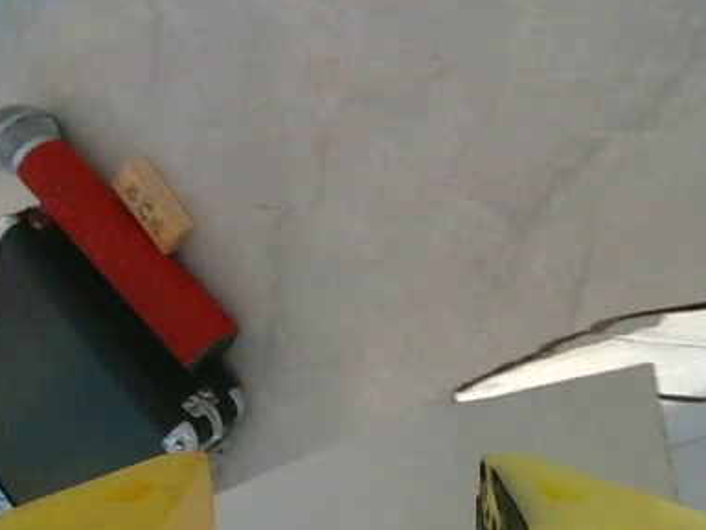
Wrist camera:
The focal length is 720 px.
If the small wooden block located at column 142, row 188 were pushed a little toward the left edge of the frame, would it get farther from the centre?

Yes.

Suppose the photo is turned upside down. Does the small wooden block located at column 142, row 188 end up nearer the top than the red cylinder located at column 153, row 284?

No.

